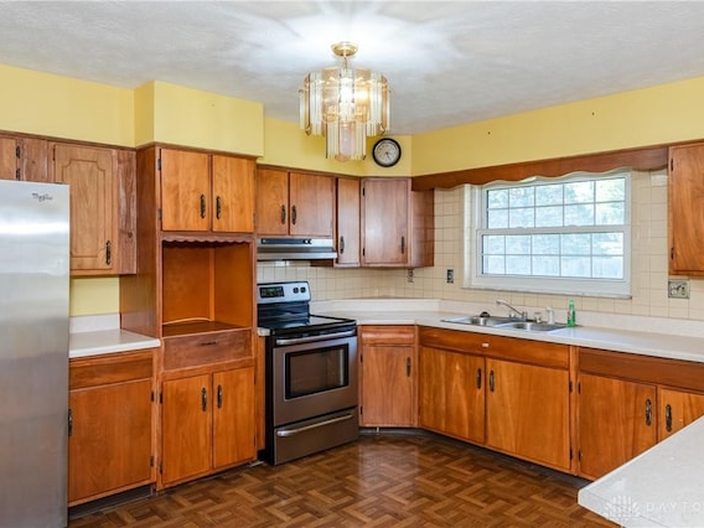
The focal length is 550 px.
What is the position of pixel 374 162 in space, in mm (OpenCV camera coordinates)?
(190, -838, 4589)

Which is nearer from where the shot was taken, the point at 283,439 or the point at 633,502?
the point at 633,502

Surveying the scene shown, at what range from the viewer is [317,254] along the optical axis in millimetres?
4184

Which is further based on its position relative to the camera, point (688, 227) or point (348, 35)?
point (688, 227)

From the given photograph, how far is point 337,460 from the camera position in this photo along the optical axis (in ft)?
12.2

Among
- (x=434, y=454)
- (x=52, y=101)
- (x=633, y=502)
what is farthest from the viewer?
(x=434, y=454)

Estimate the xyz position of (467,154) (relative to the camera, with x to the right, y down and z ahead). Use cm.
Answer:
(89, -84, 425)

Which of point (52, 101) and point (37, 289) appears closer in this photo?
point (37, 289)

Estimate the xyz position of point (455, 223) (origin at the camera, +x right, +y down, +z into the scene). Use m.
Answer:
(0.87, -0.34, 4.65)

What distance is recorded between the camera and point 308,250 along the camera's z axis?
4.11 m

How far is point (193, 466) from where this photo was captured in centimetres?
330

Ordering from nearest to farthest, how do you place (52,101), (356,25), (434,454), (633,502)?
(633,502) < (356,25) < (52,101) < (434,454)

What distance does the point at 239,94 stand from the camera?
11.3ft

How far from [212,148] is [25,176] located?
3.39 feet

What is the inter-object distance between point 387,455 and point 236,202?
1992mm

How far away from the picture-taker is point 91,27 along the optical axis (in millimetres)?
2434

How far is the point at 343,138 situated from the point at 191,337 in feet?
5.29

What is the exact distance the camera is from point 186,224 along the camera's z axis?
329 centimetres

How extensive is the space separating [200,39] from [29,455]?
2130mm

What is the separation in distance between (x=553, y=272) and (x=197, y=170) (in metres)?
2.64

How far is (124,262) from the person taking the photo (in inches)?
131

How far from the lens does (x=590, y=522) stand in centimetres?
287

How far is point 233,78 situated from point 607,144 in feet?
7.58
